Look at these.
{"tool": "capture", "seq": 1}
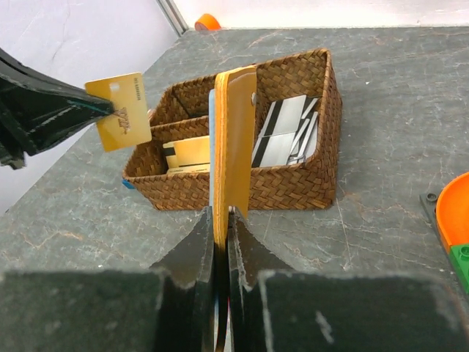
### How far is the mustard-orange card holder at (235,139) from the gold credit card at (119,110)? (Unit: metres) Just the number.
0.240

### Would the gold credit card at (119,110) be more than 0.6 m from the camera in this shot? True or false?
False.

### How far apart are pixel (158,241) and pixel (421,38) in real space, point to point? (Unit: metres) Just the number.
0.460

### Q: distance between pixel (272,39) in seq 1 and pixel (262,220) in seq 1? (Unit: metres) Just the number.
0.400

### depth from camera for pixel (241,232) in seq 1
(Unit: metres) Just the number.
0.107

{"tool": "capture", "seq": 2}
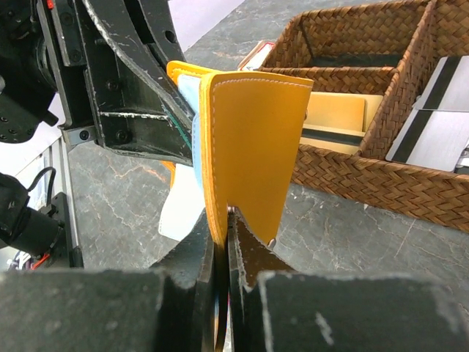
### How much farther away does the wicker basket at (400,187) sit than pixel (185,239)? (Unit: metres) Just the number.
0.144

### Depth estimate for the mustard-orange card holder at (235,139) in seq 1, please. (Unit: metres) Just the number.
0.112

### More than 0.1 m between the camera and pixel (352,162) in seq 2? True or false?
True.

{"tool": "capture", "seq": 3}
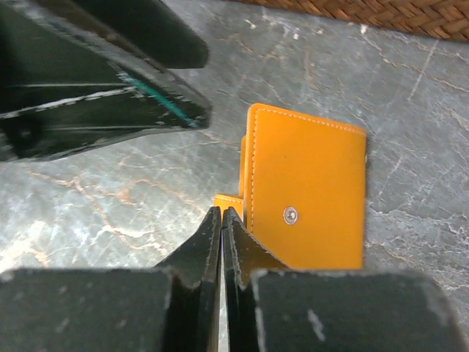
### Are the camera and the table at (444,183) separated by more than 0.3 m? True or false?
False.

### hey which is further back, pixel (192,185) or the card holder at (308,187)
pixel (192,185)

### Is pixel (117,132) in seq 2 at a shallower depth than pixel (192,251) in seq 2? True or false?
False.

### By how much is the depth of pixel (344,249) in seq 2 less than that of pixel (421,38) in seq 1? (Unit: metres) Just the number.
0.155

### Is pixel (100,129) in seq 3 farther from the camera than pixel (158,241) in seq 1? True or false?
False.

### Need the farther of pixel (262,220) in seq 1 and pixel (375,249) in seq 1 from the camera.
pixel (262,220) in seq 1

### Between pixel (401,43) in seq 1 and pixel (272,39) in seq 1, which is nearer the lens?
pixel (401,43) in seq 1

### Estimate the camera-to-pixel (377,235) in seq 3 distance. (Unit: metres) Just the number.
0.187

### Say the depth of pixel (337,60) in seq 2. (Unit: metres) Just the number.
0.401

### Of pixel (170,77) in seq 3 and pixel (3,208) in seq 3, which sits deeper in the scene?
pixel (3,208) in seq 3

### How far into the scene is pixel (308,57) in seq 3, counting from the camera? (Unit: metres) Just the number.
0.208

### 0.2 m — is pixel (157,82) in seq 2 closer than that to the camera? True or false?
True.

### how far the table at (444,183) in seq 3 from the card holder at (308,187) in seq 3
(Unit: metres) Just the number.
0.084

